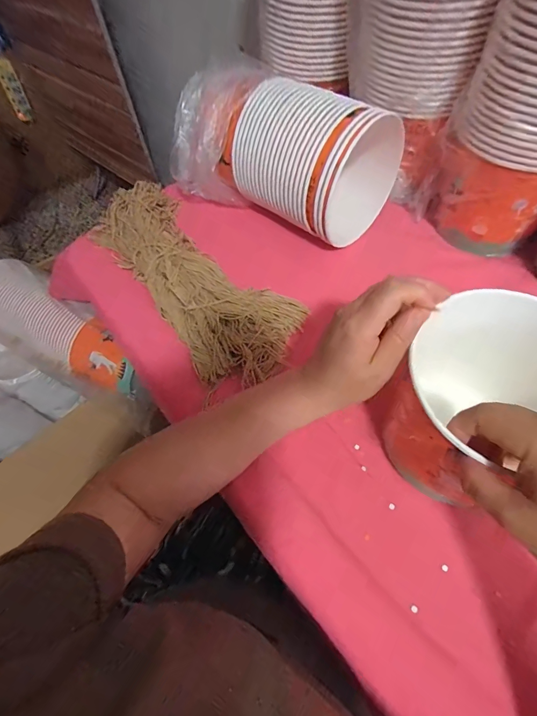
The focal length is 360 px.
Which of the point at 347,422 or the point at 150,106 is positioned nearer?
the point at 347,422

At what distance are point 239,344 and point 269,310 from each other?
0.061m

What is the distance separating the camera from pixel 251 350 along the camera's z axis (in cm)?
41.1

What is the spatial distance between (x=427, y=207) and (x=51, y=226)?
78.99 inches

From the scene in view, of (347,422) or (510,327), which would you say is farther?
(347,422)

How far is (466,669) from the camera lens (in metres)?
0.283

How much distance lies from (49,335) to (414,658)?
2.635ft

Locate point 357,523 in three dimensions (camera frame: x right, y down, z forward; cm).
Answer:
(8.6, 15.8, 34.8)

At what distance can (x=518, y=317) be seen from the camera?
32.1 centimetres

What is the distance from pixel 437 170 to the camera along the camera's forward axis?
0.496 metres

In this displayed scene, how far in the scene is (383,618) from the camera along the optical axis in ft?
1.016

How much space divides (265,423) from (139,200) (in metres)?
0.423

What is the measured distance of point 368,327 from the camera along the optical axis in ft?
0.864

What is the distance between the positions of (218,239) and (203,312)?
0.442 meters

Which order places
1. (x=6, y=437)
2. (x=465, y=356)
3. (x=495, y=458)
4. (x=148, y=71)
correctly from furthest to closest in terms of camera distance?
(x=148, y=71) → (x=6, y=437) → (x=465, y=356) → (x=495, y=458)

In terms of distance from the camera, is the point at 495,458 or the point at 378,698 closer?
the point at 495,458

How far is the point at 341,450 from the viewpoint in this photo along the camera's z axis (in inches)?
14.87

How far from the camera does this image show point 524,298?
0.313m

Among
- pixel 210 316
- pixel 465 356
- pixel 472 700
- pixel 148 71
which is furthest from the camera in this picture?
pixel 148 71

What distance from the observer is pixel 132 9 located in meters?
1.093

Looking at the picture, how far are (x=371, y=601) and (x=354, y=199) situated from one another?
20.07 inches

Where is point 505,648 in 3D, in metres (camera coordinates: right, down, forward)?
(0.185, 0.228, 0.285)

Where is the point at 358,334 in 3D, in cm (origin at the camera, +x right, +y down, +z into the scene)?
(6.6, -1.7, 26.5)
